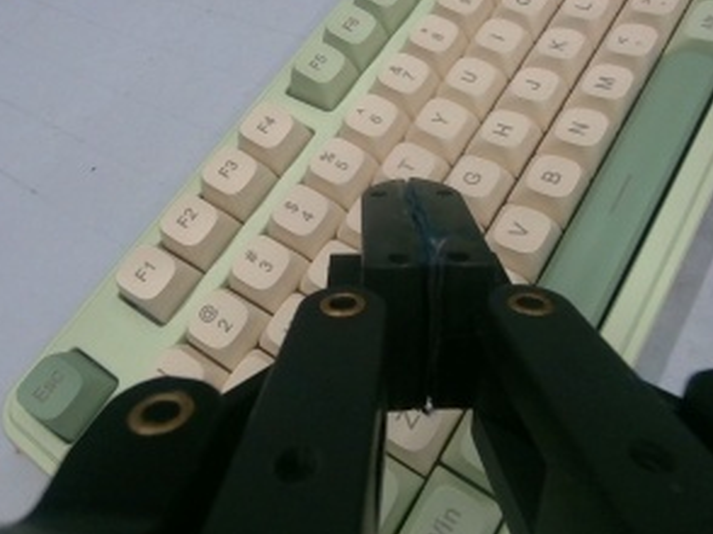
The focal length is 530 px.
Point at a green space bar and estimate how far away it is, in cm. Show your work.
Position in the image: (597, 246)
Edge pixels: (604, 163), (663, 192)
Apparent size = √((663 − 604)² + (192 − 163)²) = 66 px
Real size ≈ 1.7 cm
Distance from the camera = focal length × real size / apparent size = 530 × 1.7 / 66 = 13.7 cm
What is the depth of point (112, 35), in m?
0.27
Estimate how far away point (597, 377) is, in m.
0.06
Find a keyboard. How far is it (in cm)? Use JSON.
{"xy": [546, 88], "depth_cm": 15.9}
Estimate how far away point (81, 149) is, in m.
0.23
